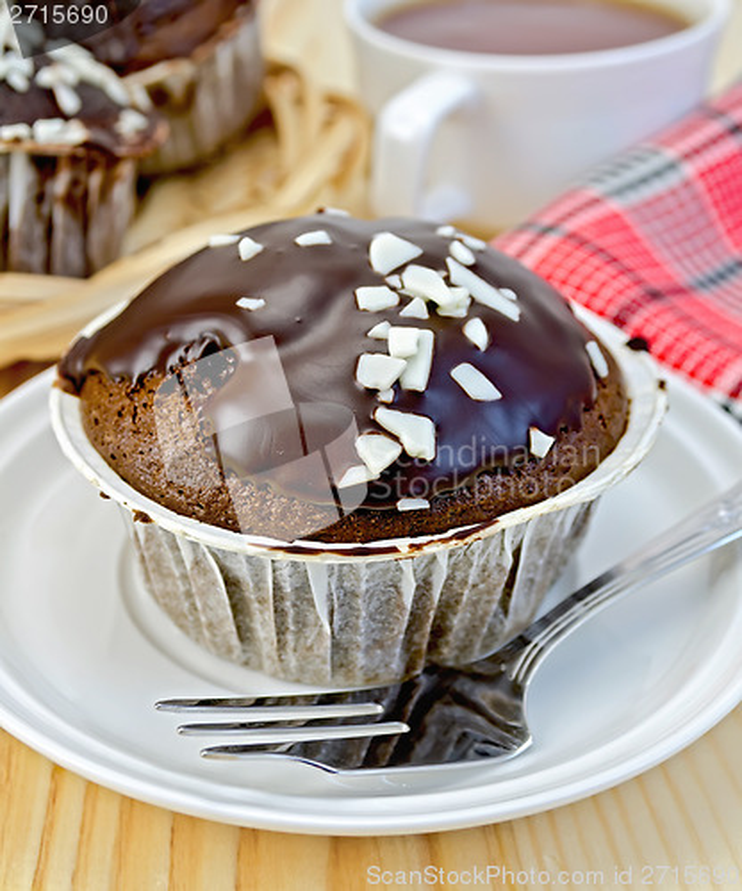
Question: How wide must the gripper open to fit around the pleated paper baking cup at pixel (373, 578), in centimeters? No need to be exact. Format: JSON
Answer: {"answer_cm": 7}

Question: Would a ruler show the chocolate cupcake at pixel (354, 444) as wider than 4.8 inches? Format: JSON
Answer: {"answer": false}

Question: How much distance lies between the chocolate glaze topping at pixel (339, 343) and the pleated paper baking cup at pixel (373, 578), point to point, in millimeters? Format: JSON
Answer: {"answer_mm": 31}

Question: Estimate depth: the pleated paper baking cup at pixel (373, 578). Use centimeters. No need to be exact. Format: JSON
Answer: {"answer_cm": 23}

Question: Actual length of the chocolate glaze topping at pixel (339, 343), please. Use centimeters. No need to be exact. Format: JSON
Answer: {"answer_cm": 7}

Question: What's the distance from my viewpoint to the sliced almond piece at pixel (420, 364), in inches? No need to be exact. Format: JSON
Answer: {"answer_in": 9}

